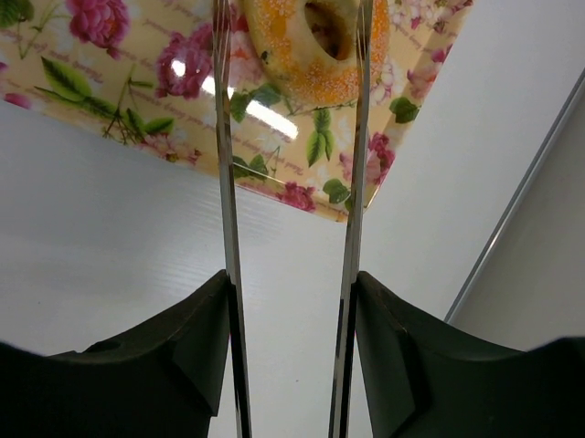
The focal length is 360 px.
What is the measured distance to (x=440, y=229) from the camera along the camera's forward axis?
0.345m

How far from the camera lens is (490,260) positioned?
40.0cm

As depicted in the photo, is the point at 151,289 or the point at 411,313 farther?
the point at 151,289

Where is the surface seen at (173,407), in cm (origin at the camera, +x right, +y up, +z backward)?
(-2.6, -3.8, -7.3)

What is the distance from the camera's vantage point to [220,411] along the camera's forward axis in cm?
32.4

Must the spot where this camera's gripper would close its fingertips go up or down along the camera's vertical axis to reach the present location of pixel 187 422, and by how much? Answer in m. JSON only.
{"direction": "down", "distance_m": 0.024}

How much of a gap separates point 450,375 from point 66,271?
9.51 inches

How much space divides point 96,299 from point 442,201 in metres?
0.294

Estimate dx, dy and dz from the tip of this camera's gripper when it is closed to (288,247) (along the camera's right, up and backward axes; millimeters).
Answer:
(-6, 2, -135)

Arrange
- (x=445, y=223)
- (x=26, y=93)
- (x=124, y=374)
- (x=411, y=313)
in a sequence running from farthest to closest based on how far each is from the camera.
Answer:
(x=445, y=223)
(x=26, y=93)
(x=411, y=313)
(x=124, y=374)

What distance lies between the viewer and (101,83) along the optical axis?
7.62 inches

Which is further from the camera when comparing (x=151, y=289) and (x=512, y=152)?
(x=512, y=152)

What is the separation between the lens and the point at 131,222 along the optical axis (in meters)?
0.229

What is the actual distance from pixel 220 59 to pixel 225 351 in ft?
0.547

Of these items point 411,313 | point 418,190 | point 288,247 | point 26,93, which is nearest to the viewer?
point 411,313

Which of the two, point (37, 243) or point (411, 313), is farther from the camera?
point (37, 243)

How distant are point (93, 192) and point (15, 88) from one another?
0.210 ft

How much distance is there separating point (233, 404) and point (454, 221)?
0.271 meters

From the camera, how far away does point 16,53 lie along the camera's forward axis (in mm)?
176

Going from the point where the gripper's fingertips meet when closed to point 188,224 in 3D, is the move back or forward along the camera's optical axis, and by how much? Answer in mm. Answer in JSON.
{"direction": "forward", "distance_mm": 96}

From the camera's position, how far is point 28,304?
0.735ft

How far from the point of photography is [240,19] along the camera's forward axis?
206mm

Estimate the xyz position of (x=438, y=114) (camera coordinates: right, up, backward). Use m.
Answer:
(0.114, 0.089, -0.292)

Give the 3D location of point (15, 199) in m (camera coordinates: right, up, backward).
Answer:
(-0.160, 0.014, -0.200)

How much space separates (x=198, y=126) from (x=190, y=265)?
0.099 m

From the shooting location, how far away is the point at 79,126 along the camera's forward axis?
0.187m

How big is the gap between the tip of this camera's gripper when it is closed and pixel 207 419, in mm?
63
